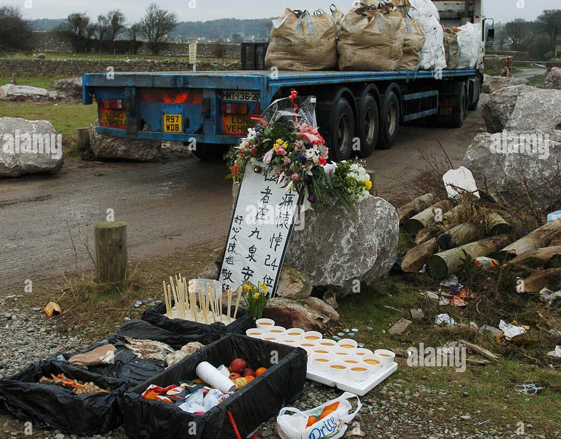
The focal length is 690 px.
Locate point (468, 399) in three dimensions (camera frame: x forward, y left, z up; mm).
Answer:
(4253, -1165, -1116)

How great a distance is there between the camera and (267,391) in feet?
12.7

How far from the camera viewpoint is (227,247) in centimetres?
575

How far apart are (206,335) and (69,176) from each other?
6251 millimetres

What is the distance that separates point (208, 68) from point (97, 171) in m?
12.7

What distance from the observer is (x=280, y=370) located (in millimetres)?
3998

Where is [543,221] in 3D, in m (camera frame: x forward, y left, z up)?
(7.13, -2.71, -0.02)

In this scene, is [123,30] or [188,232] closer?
[188,232]

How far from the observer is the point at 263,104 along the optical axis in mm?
8076

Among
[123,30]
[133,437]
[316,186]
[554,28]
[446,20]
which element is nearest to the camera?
[133,437]

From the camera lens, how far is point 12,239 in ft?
23.4

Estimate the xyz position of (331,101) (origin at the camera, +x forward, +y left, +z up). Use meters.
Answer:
(9.91, -0.72, 1.68)

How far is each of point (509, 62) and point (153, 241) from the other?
73.4 feet

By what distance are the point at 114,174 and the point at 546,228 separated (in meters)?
6.43

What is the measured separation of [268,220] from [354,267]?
814mm

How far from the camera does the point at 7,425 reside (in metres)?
3.80

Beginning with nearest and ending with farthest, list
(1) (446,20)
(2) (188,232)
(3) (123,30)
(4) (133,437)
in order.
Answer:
(4) (133,437) → (2) (188,232) → (1) (446,20) → (3) (123,30)

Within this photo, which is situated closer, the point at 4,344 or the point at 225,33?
the point at 4,344

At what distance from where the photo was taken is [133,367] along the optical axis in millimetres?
4286

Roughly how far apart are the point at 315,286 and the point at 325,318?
0.47 m

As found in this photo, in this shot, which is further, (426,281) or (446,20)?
(446,20)

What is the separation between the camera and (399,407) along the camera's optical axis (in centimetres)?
413

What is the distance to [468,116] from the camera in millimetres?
18559
